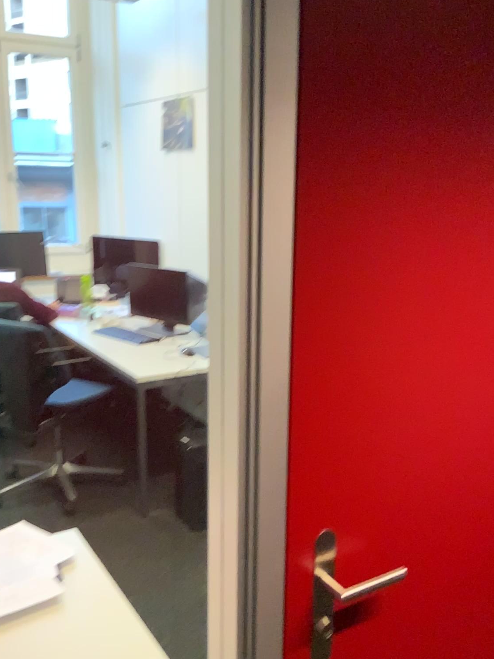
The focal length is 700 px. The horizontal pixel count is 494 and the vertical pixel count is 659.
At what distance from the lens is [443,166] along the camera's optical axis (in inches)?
41.0

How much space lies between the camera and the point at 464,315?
3.69ft

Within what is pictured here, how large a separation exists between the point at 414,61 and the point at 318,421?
20.5 inches

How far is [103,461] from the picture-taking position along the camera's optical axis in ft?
13.2

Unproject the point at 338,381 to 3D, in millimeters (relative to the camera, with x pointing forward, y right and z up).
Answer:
(1008, 132, -76)

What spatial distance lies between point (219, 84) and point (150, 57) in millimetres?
4105

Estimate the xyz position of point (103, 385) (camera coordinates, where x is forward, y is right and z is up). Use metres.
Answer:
(3.58, -0.73, -0.29)

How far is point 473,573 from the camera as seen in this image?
1.30 metres

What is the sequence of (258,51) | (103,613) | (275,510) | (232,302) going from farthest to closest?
(103,613) > (275,510) > (232,302) > (258,51)

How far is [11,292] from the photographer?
4.24m

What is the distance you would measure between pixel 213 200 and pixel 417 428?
499mm

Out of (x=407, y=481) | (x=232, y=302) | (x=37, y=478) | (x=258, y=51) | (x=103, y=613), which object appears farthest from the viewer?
(x=37, y=478)

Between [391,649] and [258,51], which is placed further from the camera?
[391,649]

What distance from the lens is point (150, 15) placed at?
4702mm

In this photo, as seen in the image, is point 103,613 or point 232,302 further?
point 103,613

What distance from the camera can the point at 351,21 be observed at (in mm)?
906

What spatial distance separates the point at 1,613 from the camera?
151 centimetres

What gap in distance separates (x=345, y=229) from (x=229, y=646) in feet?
2.06

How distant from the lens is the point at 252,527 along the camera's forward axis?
3.24ft

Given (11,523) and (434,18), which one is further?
(11,523)

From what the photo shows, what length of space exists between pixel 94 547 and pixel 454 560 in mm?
2311

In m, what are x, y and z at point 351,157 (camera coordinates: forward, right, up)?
(0.95, 0.14, 0.23)

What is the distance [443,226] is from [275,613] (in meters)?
0.63
